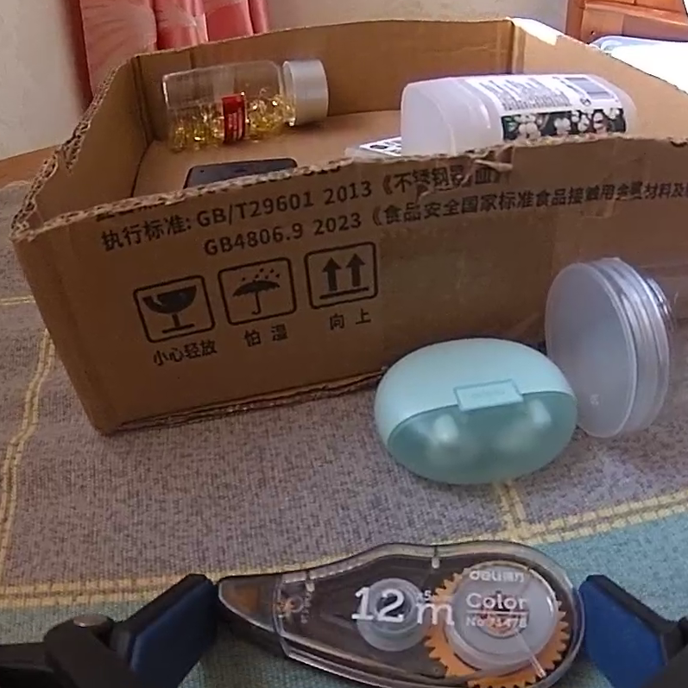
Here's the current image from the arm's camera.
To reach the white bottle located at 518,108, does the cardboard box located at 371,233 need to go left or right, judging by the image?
right
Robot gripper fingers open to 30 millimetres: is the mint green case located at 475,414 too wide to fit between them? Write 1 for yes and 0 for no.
1
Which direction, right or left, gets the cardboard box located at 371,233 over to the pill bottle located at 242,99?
left
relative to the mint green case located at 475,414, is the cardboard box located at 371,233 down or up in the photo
up
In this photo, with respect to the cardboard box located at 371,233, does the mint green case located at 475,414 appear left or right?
right
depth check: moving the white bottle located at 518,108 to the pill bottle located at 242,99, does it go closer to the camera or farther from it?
farther
